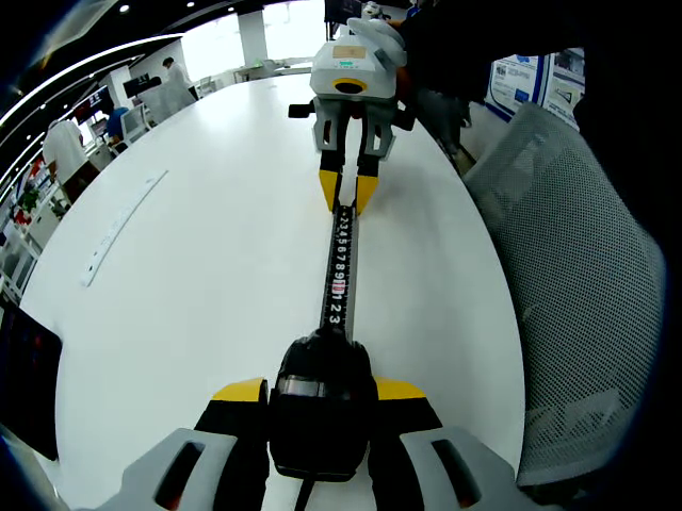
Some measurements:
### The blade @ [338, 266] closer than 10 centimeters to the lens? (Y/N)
N

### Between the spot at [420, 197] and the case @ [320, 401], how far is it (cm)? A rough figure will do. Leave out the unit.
28

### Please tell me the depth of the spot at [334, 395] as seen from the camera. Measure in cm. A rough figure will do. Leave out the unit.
8

